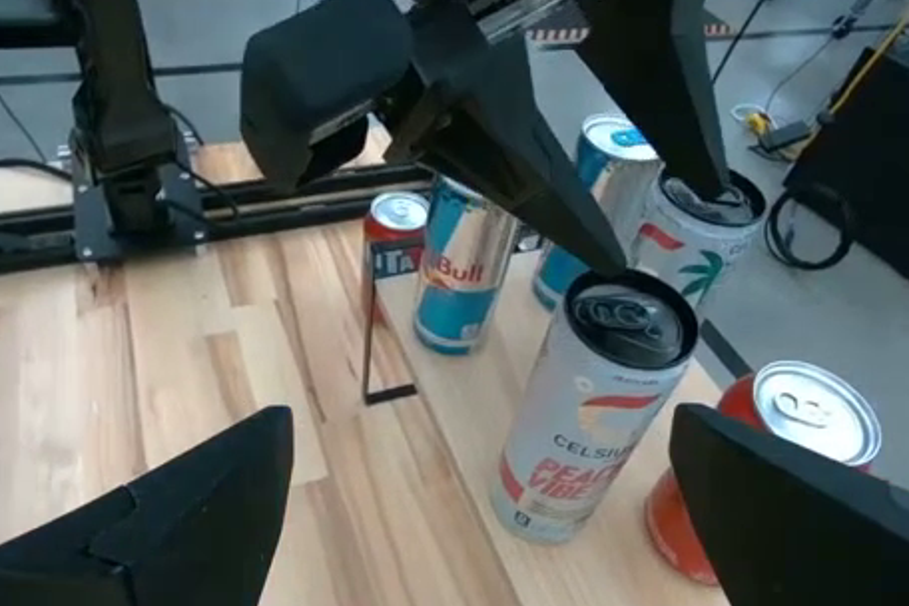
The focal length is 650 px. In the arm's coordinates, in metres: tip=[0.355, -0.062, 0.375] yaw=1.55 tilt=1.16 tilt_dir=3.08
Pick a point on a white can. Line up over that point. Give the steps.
White can: pixel (618, 345)
Where the gripper would land: below the picture
Gap right in the picture ≈ 0.070 m
Gap up in the picture ≈ 0.101 m
Picture right, in the arm's axes = (cos(yaw), sin(yaw)) = (cos(1.55), sin(1.55)) = (0.021, 1.000)
Picture up, in the arm's axes = (-sin(yaw), cos(yaw)) = (-1.000, 0.021)
Move = gap right × picture right + gap up × picture up = 0.070 × (0.021, 1.000) + 0.101 × (-1.000, 0.021) = (-0.100, 0.072) m
Goal = tip + move = (0.355, -0.062) + (-0.100, 0.072) = (0.255, 0.010) m
Distance to move = √((-0.100)² + 0.072²) = 0.123 m
Already lined up (within 0.02 m)? 0.123 ≥ 0.02, so no
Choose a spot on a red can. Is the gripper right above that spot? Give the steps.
Red can: pixel (790, 399)
Where the gripper would land: below the picture
Gap right in the picture ≈ 0.159 m
Gap up in the picture ≈ 0.109 m
Picture right, in the arm's axes = (cos(yaw), sin(yaw)) = (cos(1.55), sin(1.55)) = (0.021, 1.000)
Picture up, in the arm's axes = (-sin(yaw), cos(yaw)) = (-1.000, 0.021)
Move = gap right × picture right + gap up × picture up = 0.159 × (0.021, 1.000) + 0.109 × (-1.000, 0.021) = (-0.106, 0.161) m
Goal = tip + move = (0.355, -0.062) + (-0.106, 0.161) = (0.249, 0.099) m
Distance to move = √((-0.106)² + 0.161²) = 0.193 m
Lined up (within 0.02 m)? 0.193 ≥ 0.02, so no
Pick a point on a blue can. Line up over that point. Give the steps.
Blue can: pixel (467, 224)
Where the gripper would land: below the picture
Gap right in the picture ≈ 0.022 m
Gap up in the picture ≈ 0.216 m
Picture right, in the arm's axes = (cos(yaw), sin(yaw)) = (cos(1.55), sin(1.55)) = (0.021, 1.000)
Picture up, in the arm's axes = (-sin(yaw), cos(yaw)) = (-1.000, 0.021)
Move = gap right × picture right + gap up × picture up = 0.022 × (0.021, 1.000) + 0.216 × (-1.000, 0.021) = (-0.216, 0.027) m
Goal = tip + move = (0.355, -0.062) + (-0.216, 0.027) = (0.139, -0.035) m
Distance to move = √((-0.216)² + 0.027²) = 0.218 m
Already lined up (within 0.02 m)? 0.218 ≥ 0.02, so no
